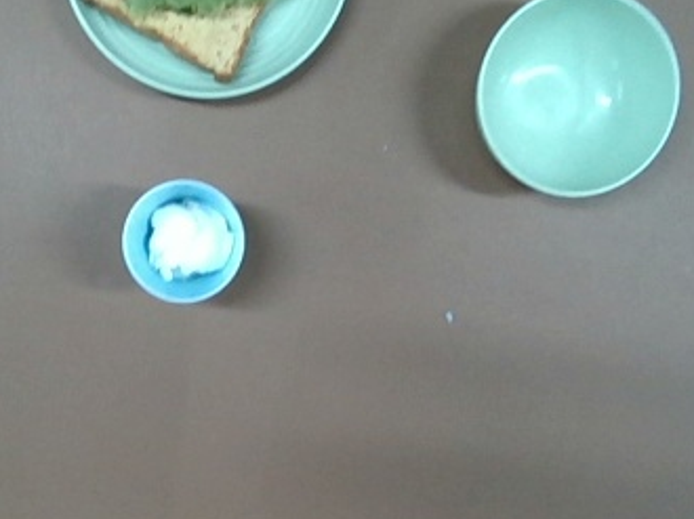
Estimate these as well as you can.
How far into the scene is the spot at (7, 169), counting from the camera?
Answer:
About 57.0 cm
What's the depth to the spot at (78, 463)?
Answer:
About 58.6 cm
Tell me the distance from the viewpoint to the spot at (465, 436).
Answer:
About 62.9 cm
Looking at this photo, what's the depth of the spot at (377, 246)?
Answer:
About 61.3 cm
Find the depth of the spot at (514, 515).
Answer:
About 63.8 cm
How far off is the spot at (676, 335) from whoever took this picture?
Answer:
About 65.0 cm
